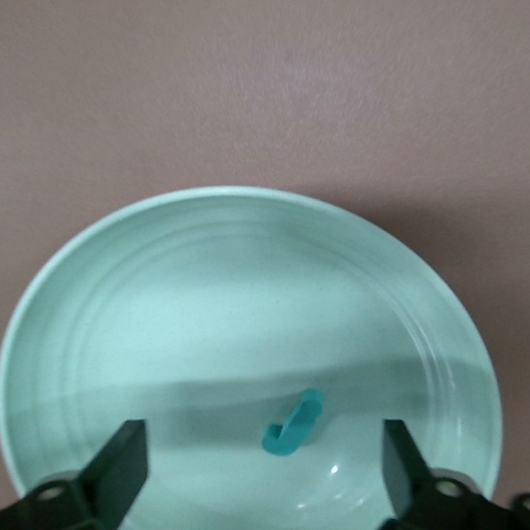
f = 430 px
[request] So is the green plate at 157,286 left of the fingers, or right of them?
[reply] left
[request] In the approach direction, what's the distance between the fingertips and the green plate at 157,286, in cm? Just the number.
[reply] 1.5
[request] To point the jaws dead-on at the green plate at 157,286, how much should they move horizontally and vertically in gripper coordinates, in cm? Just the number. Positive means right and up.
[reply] -4.5, 5.4
